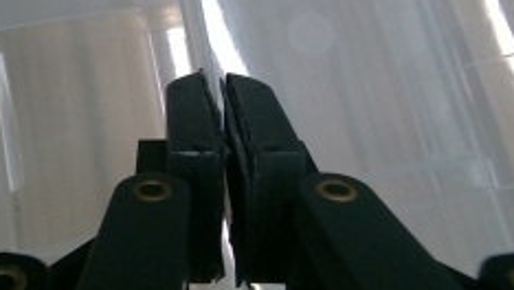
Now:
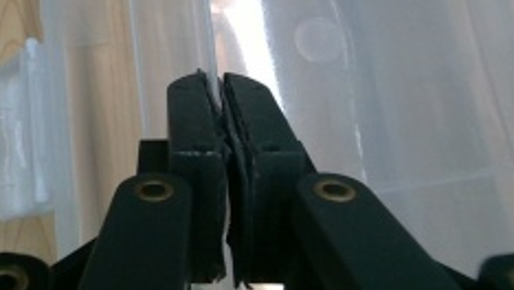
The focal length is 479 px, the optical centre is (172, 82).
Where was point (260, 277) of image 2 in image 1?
on the gripper
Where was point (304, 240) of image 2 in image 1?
on the gripper
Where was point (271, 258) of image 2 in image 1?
on the gripper
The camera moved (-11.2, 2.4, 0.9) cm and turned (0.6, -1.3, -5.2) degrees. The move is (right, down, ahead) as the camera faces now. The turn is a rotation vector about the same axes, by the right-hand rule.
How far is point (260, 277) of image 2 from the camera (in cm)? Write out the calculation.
Match in image 1: it moves with the camera, so can't triangulate
Depth ≈ 8.1 cm
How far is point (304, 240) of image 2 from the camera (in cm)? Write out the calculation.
Match in image 1: it moves with the camera, so can't triangulate
Depth ≈ 6.8 cm
